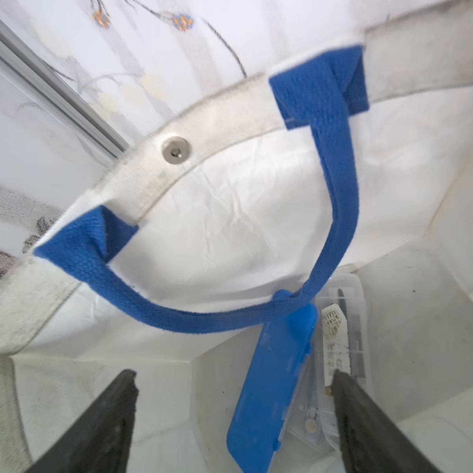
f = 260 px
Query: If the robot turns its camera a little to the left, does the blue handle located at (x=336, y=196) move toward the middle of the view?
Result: no
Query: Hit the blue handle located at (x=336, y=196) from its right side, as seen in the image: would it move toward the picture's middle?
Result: yes
